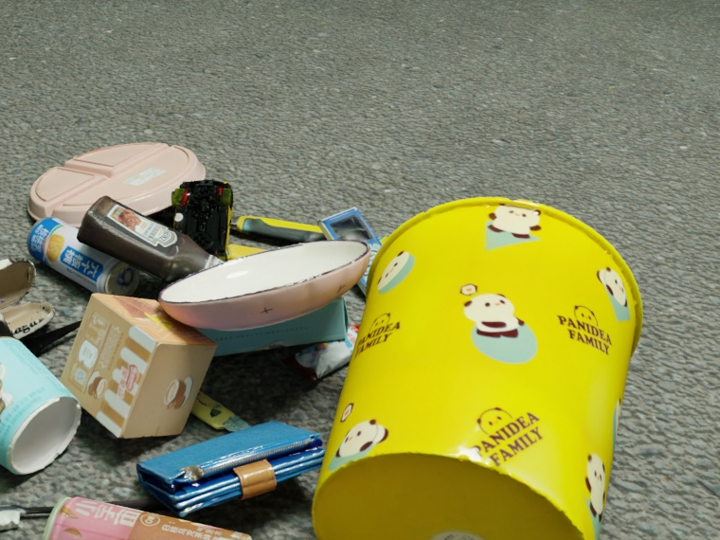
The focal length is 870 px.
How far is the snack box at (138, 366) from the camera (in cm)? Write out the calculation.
Endpoints: (157, 301), (105, 427)
True size ≈ 12.0 cm
Size in pixels = √((157 − 105)² + (427 − 301)²) = 136 px
Distance from the camera = focal length × true size ÷ size in pixels = 870 × 12.0 ÷ 136 = 76.8 cm
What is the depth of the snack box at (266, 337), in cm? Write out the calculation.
Endpoints: (216, 347), (348, 317)
True size ≈ 13.5 cm
Size in pixels = √((348 − 216)² + (347 − 317)²) = 135 px
Distance from the camera = focal length × true size ÷ size in pixels = 870 × 13.5 ÷ 135 = 87.0 cm
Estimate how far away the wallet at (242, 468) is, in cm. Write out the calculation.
Endpoints: (149, 493), (321, 438)
True size ≈ 14.6 cm
Size in pixels = √((321 − 149)² + (493 − 438)²) = 181 px
Distance from the camera = focal length × true size ÷ size in pixels = 870 × 14.6 ÷ 181 = 70.2 cm
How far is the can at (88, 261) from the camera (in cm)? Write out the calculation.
Endpoints: (32, 229), (135, 290)
True size ≈ 13.3 cm
Size in pixels = √((135 − 32)² + (290 − 229)²) = 120 px
Distance from the camera = focal length × true size ÷ size in pixels = 870 × 13.3 ÷ 120 = 96.4 cm
